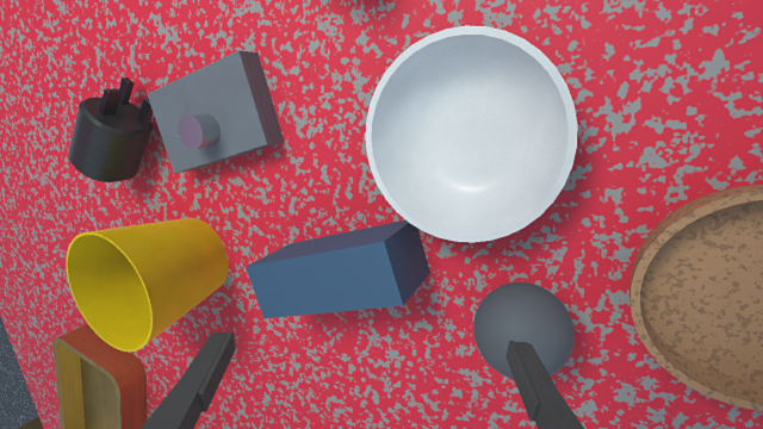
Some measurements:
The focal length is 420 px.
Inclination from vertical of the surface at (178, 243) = 9 degrees
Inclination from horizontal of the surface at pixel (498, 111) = 0 degrees
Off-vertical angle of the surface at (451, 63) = 41 degrees
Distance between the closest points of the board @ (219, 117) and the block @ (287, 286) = 6.0 cm
